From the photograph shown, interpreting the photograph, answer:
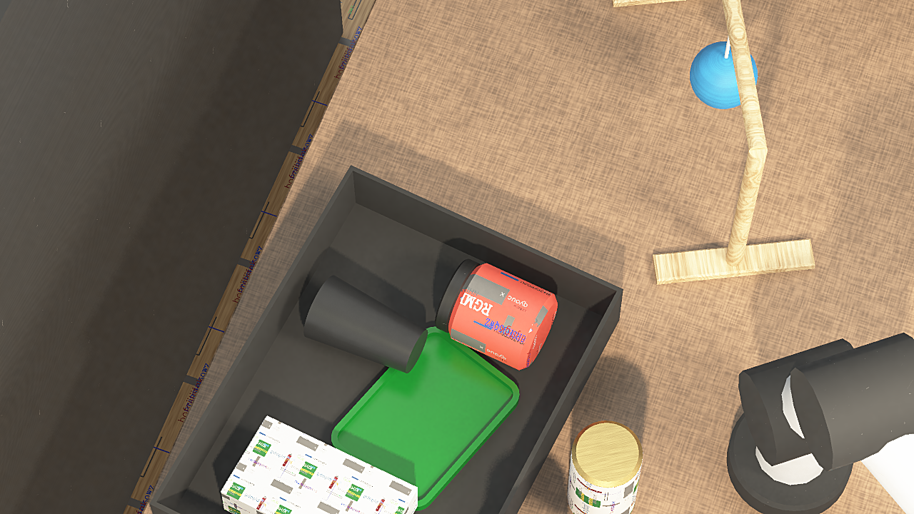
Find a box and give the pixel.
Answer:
(310, 479)

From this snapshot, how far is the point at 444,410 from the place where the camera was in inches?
97.95

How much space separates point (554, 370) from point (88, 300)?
0.626 metres

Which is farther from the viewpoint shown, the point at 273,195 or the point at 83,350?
the point at 273,195

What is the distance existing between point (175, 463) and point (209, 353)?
40.59 inches

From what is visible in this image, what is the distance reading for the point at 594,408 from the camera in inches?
98.21

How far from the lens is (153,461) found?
3.353 metres

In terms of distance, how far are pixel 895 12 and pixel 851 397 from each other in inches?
28.17

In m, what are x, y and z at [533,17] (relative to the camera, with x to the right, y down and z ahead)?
(0.081, -0.253, 2.685)

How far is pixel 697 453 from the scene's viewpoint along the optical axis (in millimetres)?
2474

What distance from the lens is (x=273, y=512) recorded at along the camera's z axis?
2.388m

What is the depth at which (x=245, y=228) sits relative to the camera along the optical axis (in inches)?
135.98

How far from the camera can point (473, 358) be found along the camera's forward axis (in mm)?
2503

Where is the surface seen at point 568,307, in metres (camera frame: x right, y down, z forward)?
(0.112, 0.050, 2.538)

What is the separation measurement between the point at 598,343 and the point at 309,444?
0.972 ft

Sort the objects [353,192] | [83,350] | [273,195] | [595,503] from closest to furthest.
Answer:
[595,503] < [353,192] < [83,350] < [273,195]

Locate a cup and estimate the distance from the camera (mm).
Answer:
[363, 326], 2464 mm

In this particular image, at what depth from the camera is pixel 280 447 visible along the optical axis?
7.939 feet

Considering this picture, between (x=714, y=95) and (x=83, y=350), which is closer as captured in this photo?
(x=714, y=95)
